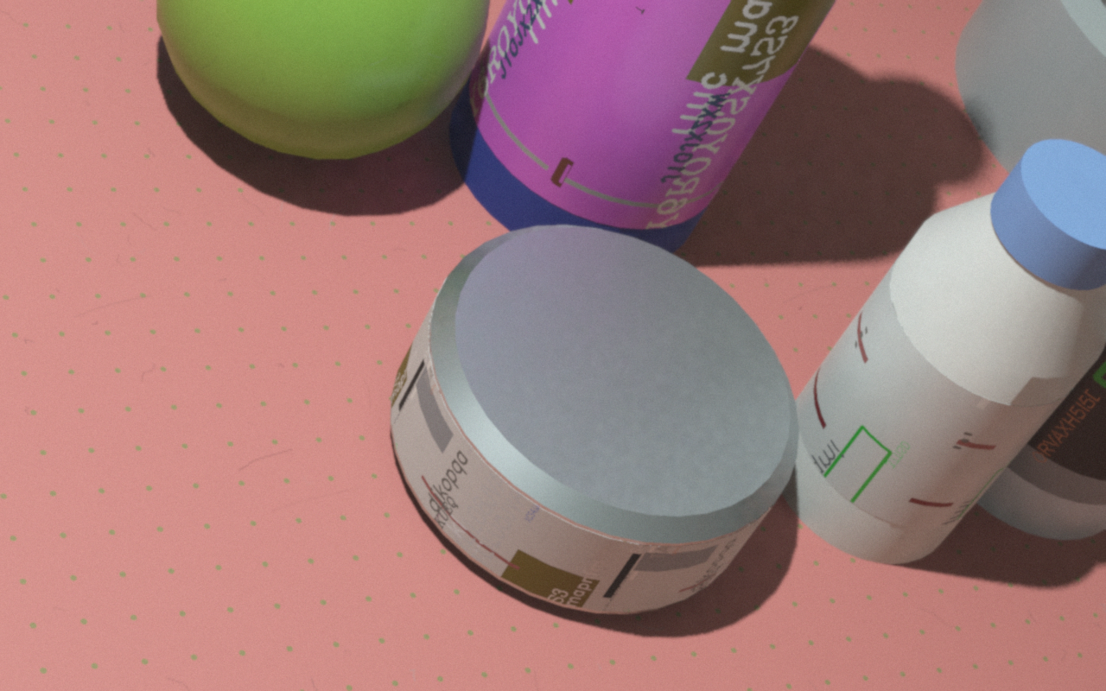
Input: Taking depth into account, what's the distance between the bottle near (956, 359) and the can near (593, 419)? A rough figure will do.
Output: 8 cm
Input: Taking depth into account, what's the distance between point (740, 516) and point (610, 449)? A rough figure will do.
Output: 3 cm
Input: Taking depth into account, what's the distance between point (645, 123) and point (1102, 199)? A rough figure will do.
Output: 11 cm
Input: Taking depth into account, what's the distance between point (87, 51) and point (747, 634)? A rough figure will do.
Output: 20 cm
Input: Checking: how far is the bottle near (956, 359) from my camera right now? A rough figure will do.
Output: 52 cm
